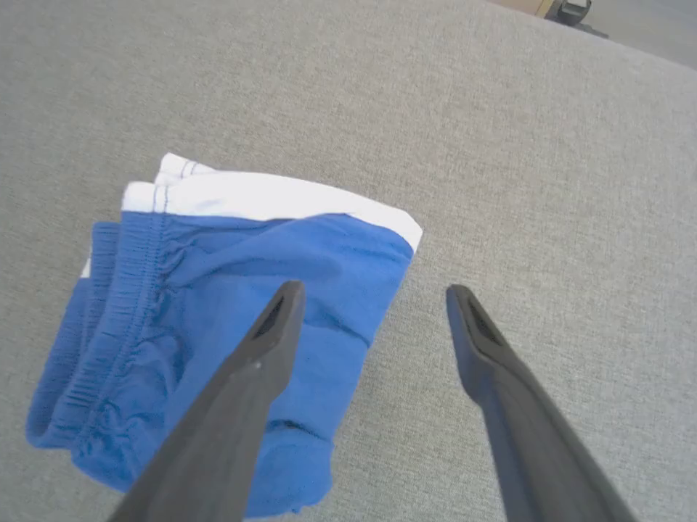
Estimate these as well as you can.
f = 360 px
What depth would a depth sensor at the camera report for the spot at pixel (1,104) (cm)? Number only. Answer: 22.8
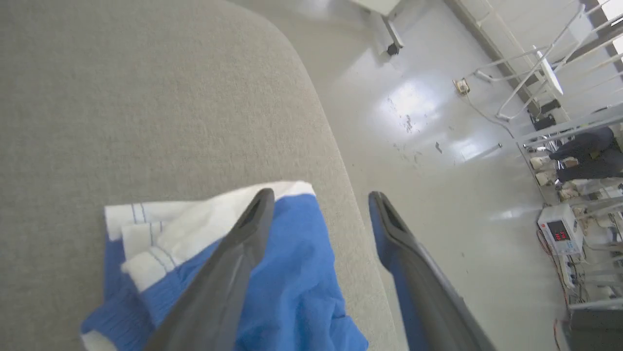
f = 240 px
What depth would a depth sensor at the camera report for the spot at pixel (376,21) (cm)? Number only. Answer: 139.3
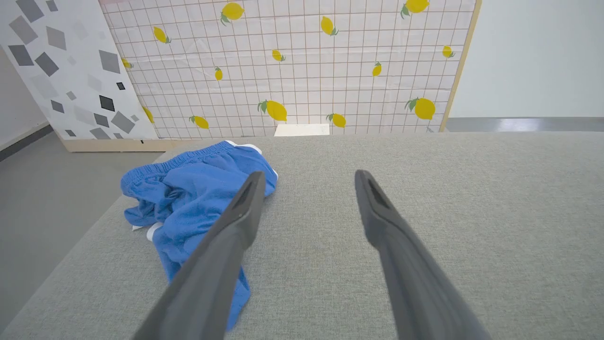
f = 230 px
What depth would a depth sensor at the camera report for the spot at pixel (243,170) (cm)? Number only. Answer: 28.5
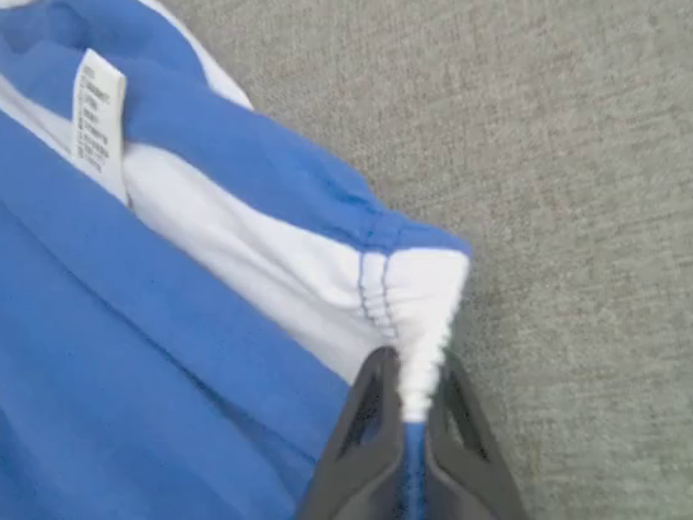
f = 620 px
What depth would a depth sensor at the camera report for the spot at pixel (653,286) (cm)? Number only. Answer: 9.3
